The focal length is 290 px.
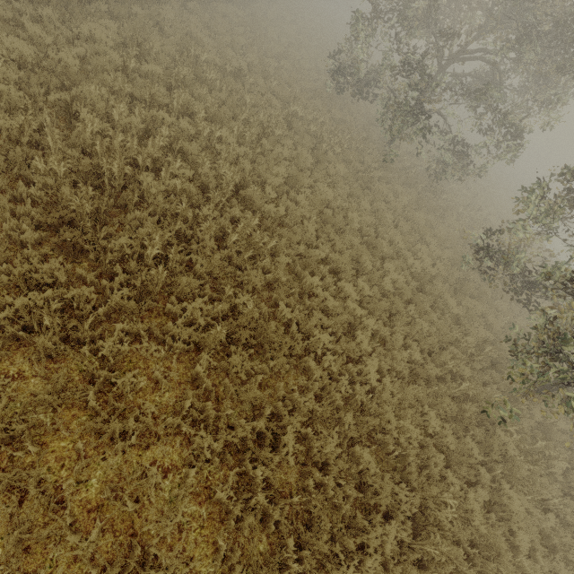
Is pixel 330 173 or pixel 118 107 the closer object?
pixel 118 107

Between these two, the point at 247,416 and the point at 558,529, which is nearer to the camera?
the point at 247,416

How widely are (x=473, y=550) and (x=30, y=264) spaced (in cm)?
963

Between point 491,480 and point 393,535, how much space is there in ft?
13.6

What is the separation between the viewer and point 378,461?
5.98m

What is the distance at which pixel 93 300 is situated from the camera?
478cm

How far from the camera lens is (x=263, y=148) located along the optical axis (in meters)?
10.3

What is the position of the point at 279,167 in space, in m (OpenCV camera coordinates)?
(-0.25, -3.94, 9.45)

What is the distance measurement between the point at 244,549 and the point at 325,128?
14784mm

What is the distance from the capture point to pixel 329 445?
201 inches

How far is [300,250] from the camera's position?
7965 mm

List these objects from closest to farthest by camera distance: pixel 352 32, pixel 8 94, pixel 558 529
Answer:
pixel 8 94 → pixel 558 529 → pixel 352 32

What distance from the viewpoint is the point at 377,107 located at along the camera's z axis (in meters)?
21.7

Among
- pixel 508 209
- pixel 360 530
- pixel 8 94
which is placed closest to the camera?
pixel 360 530

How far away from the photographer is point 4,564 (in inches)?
122

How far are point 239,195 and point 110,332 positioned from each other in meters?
5.02

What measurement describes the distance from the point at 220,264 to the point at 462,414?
7.26 meters

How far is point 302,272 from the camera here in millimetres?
7797

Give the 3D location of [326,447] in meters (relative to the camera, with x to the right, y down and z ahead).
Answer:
(0.71, 2.85, 5.08)

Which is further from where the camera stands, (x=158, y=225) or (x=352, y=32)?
(x=352, y=32)

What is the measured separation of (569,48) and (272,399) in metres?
14.6

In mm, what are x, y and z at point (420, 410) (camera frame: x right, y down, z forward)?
(3223, 2984, 6945)
